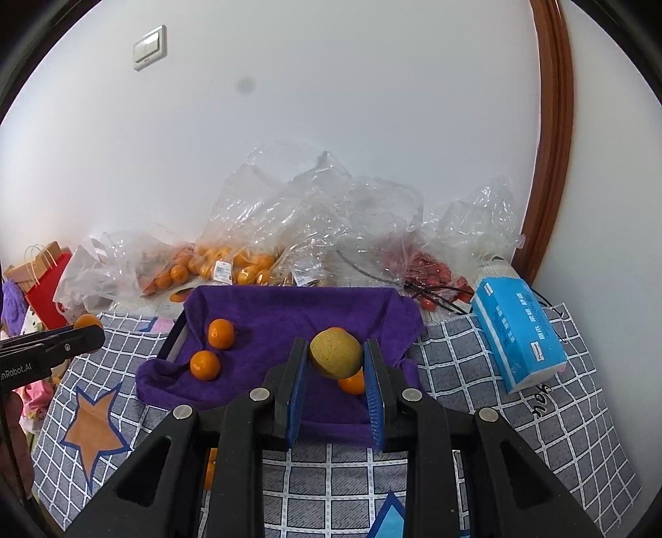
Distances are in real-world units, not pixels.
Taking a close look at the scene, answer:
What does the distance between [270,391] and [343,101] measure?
1.416ft

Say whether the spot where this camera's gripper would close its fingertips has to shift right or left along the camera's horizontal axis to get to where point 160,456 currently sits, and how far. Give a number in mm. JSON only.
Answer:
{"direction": "left", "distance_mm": 49}

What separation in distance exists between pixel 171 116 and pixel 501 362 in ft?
2.228

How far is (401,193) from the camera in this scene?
30.1cm

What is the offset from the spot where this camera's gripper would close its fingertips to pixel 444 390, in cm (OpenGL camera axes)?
(13.0, -9.4, -14.0)

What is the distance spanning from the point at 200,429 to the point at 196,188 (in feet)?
1.671

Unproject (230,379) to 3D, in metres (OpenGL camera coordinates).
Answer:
(-0.135, -0.125, -0.291)

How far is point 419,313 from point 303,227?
21.8 centimetres

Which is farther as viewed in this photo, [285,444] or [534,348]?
[534,348]

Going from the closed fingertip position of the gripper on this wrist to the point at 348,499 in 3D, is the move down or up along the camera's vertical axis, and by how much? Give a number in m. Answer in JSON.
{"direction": "down", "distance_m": 0.173}

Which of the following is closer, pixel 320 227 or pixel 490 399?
pixel 490 399

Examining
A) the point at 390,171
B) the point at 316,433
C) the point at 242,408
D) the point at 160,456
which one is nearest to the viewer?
the point at 160,456

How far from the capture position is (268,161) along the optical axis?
41.5cm

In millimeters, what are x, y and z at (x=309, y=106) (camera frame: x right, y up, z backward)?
(-43, 293, -353)

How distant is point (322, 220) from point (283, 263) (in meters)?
0.096

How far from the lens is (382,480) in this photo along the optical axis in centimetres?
19.4

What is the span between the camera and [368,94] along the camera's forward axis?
0.338 metres

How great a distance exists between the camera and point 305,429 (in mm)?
219

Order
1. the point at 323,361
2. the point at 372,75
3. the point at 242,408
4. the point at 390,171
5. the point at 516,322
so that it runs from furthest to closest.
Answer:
1. the point at 390,171
2. the point at 372,75
3. the point at 516,322
4. the point at 323,361
5. the point at 242,408

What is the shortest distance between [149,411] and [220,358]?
0.137m

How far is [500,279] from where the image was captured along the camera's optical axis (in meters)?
0.306

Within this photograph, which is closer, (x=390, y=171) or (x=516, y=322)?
(x=516, y=322)

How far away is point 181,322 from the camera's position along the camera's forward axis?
0.342 metres

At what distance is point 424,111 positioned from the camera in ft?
1.140

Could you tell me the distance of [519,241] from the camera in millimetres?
355

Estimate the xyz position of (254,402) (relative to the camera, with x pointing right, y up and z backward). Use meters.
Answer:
(-0.025, -0.037, -0.070)

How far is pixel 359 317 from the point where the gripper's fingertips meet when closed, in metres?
0.231
